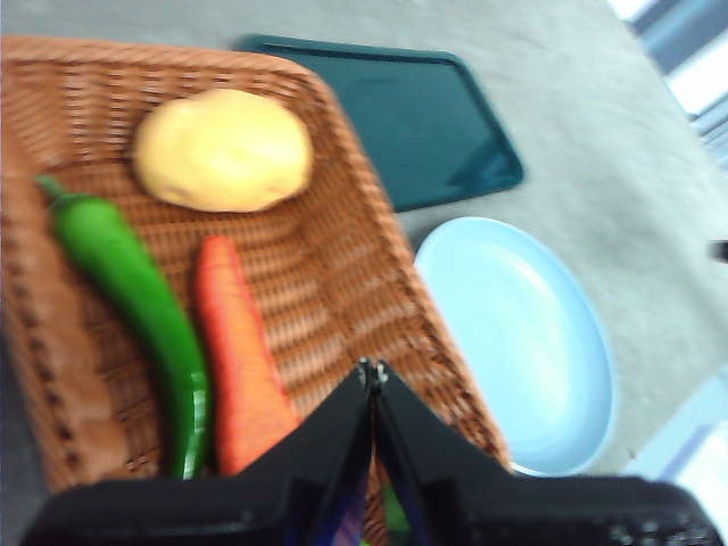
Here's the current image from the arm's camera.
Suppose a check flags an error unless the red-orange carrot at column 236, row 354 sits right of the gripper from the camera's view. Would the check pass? No
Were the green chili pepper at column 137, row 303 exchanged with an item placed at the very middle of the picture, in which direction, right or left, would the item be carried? Left
